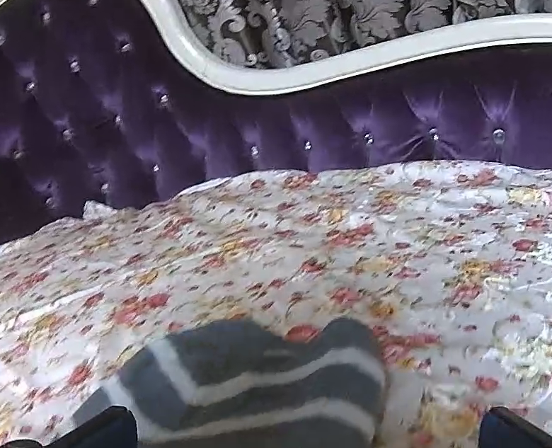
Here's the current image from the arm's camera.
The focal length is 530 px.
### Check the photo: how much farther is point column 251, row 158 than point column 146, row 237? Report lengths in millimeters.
roughly 151 millimetres

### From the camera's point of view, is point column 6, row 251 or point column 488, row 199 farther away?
point column 6, row 251

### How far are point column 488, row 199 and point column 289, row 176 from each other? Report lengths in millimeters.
roughly 306 millimetres

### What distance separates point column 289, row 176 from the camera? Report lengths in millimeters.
roughly 752 millimetres

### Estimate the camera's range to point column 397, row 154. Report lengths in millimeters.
roughly 688 millimetres

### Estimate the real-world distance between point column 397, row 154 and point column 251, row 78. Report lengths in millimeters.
roughly 270 millimetres

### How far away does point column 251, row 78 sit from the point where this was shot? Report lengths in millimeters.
roughly 811 millimetres

